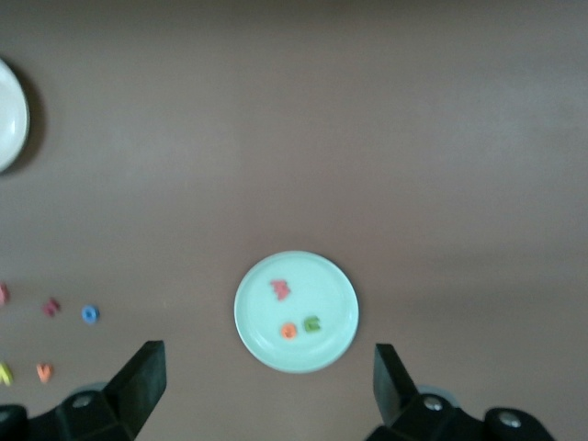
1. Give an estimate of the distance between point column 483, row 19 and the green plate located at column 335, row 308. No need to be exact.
20 in
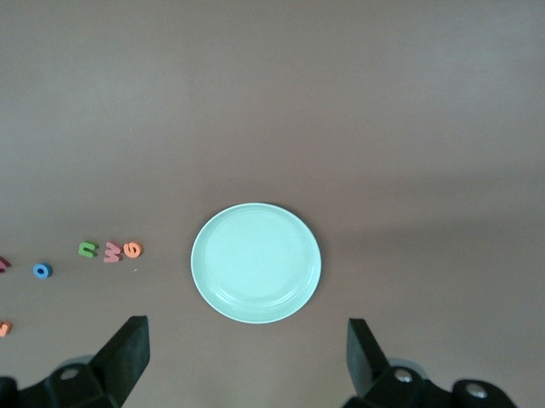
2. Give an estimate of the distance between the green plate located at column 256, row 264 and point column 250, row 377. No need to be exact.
9 in
